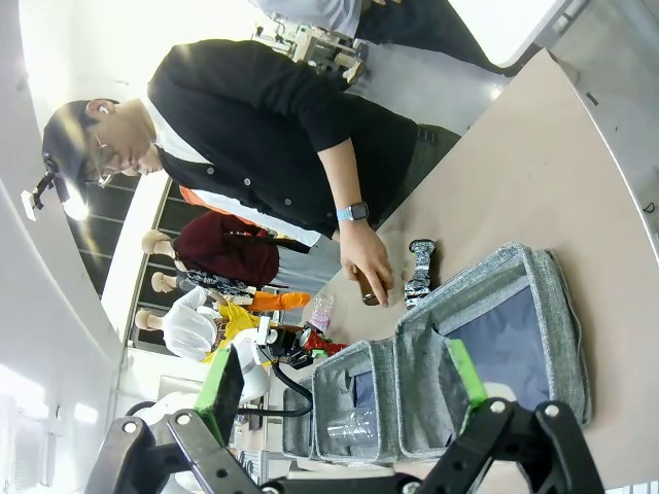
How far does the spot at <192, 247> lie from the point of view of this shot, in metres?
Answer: 2.31 meters.
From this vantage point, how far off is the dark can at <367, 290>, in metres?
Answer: 0.80 meters.
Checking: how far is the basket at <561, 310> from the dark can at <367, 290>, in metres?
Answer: 0.49 meters.
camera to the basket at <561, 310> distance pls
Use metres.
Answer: 0.34 meters.
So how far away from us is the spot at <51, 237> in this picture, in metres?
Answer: 2.72 meters.
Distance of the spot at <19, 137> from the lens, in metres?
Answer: 2.10 meters.
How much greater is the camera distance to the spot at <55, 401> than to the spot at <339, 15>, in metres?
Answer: 1.45 meters.
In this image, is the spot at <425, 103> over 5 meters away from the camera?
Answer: No.
